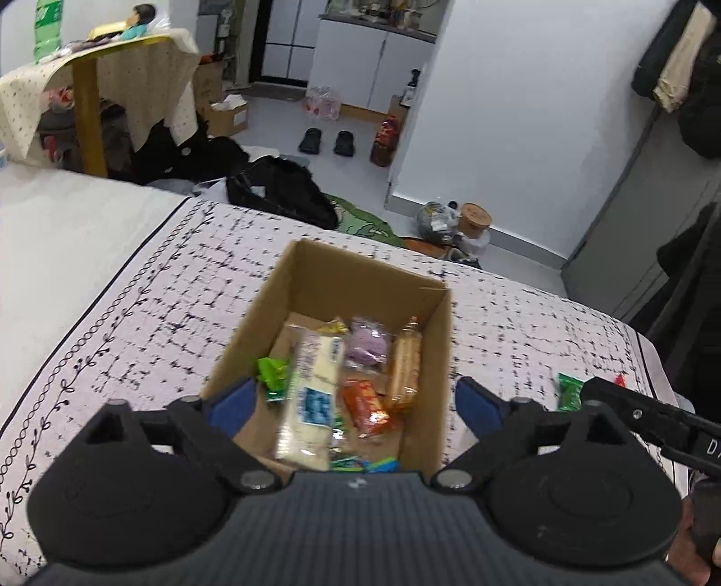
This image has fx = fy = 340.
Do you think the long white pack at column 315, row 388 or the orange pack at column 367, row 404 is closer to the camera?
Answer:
long white pack
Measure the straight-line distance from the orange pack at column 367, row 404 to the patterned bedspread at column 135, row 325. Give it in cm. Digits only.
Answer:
25.8
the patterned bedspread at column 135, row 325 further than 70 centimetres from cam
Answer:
no
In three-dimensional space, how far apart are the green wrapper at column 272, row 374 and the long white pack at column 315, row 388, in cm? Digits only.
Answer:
5.6
